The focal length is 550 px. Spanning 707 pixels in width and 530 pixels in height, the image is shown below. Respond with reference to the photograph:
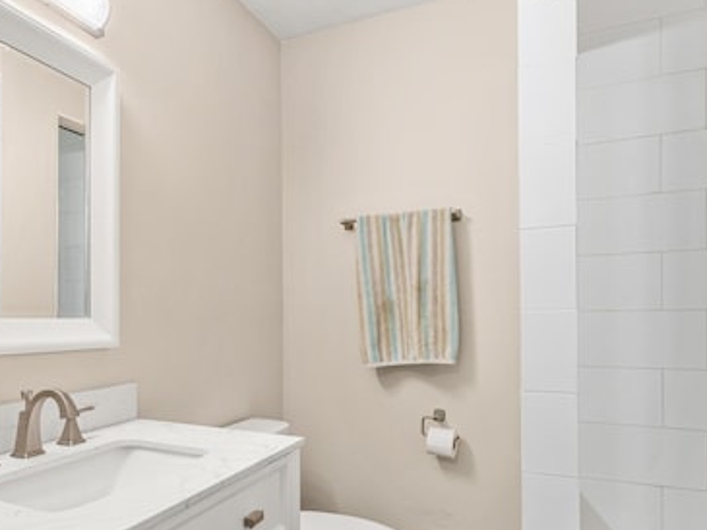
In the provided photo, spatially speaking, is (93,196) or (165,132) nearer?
(93,196)

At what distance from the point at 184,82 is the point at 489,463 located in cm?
169

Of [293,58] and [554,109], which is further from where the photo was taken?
[293,58]

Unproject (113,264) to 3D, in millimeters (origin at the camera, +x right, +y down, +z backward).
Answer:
(-645, 0, -1425)

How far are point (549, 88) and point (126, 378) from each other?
133cm

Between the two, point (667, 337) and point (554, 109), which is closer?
point (554, 109)

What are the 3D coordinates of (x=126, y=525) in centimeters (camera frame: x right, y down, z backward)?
(-33, 38, -74)

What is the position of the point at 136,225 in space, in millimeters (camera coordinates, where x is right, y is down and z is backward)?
(-629, -111, -1551)

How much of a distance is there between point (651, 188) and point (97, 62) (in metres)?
1.74

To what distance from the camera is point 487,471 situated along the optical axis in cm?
199

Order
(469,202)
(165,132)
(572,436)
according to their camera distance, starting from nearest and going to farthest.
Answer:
1. (572,436)
2. (165,132)
3. (469,202)

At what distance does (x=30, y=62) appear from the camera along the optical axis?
1280 mm

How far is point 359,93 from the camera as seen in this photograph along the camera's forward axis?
2306 millimetres

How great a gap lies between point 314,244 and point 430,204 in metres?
0.51

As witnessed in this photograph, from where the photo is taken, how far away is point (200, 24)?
1.90 metres

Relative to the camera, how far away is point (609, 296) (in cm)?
194

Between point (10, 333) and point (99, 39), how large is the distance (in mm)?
816

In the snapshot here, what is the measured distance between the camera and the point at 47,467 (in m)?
1.05

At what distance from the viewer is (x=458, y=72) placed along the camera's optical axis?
216 centimetres

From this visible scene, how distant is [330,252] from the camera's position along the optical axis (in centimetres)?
229

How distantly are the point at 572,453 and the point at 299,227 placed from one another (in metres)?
1.41

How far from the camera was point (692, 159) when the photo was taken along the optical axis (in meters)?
1.89

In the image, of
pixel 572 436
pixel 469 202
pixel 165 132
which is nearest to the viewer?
pixel 572 436
